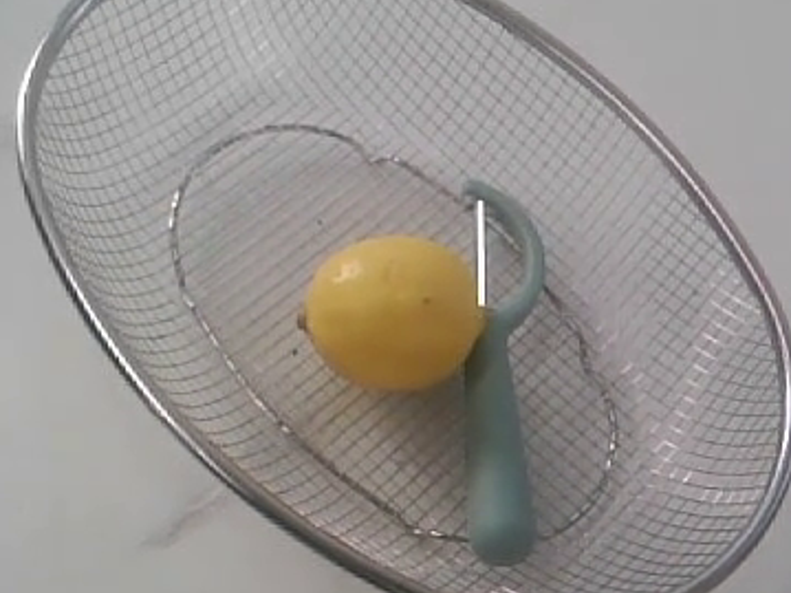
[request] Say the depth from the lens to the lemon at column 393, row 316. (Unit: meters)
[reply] Approximately 0.370 m.
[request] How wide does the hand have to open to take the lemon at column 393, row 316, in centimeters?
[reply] Looks like 6.5 cm.
